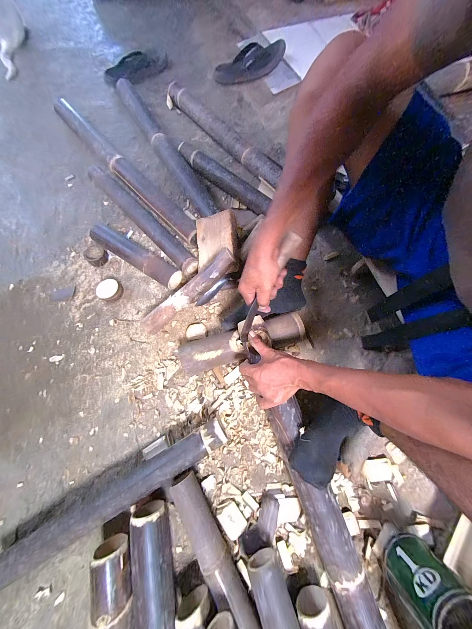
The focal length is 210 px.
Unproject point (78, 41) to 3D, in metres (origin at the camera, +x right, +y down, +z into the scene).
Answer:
(-0.691, -1.200, 0.906)

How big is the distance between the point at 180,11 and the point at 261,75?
1.821 feet

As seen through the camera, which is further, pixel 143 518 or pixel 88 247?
pixel 88 247

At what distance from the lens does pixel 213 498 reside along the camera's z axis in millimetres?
437

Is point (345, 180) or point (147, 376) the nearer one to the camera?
point (345, 180)

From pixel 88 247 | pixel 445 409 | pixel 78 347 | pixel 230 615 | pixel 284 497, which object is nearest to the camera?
pixel 445 409

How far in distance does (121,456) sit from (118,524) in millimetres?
122

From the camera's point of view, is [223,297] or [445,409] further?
[223,297]

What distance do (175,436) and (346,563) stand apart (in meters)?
0.382

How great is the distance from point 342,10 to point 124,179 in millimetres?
1177

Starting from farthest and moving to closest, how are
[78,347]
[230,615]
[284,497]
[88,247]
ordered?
1. [88,247]
2. [78,347]
3. [284,497]
4. [230,615]

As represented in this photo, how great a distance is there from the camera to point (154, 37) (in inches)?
33.47

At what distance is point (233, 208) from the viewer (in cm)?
67.6

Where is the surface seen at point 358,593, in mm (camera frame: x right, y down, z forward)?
(206, 470, 348)

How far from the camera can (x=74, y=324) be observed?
0.558 m

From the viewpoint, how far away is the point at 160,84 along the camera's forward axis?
0.845m

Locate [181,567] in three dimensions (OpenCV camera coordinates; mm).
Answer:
(-106, 495, 404)

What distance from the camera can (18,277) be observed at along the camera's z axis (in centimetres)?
59.9

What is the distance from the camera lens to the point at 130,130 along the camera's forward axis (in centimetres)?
77.8

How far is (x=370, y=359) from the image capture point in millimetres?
537

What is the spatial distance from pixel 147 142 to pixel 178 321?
67.5 centimetres

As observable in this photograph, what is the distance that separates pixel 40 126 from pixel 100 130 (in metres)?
0.237

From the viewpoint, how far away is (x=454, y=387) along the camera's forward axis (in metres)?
0.248
